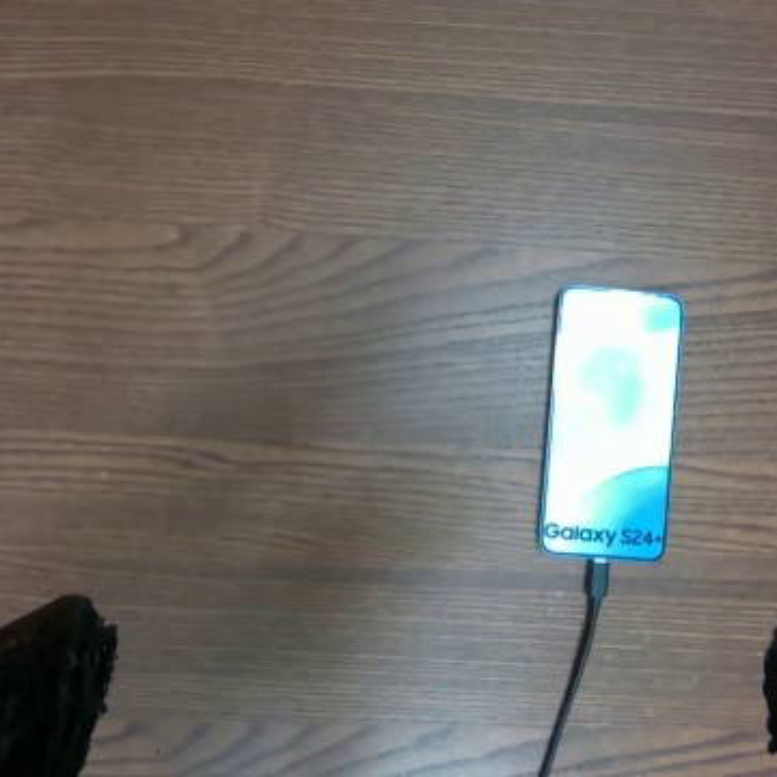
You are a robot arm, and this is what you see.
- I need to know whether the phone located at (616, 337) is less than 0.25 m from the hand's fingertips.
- no
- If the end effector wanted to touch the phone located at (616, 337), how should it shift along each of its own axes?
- 0.098 m right, 0.082 m down, 0.314 m forward
